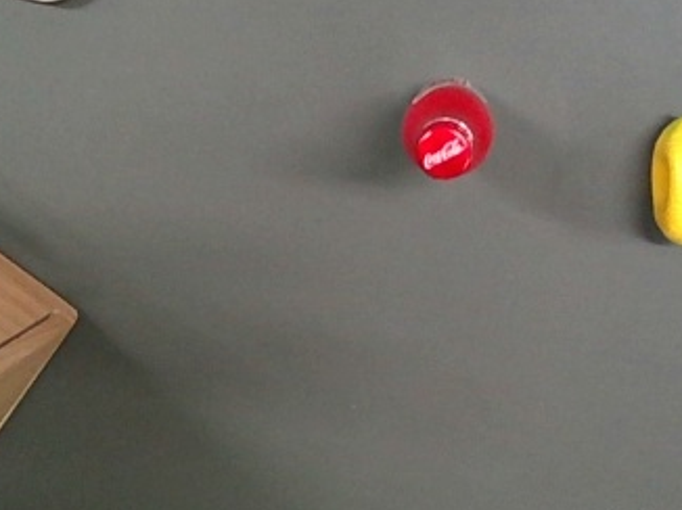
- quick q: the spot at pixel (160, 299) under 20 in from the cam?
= nope
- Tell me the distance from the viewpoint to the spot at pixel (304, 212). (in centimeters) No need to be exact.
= 58
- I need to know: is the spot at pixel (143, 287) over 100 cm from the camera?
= nope
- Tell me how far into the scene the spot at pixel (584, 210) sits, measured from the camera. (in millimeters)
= 556
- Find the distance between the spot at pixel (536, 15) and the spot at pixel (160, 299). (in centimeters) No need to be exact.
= 34
